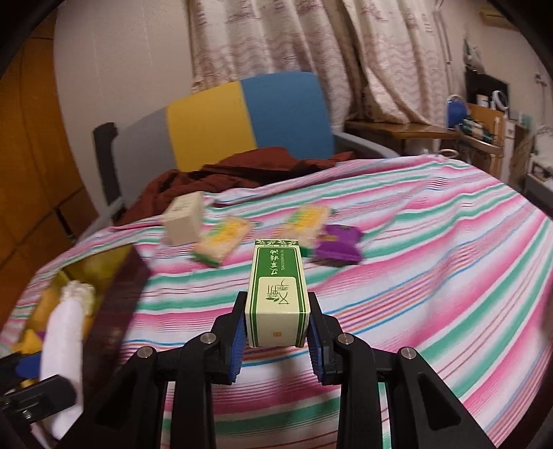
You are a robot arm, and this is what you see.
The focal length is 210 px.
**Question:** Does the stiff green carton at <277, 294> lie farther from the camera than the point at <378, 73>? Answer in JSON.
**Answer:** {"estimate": false}

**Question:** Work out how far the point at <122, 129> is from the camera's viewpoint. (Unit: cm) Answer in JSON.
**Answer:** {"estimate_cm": 92.2}

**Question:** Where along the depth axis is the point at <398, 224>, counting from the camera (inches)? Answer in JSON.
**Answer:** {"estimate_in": 10.3}

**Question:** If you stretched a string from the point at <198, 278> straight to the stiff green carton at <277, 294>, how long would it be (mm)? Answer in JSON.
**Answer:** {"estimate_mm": 176}

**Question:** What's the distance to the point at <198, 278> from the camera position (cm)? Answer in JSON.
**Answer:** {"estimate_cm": 25.0}

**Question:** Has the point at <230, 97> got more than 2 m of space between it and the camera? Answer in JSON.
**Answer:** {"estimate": false}

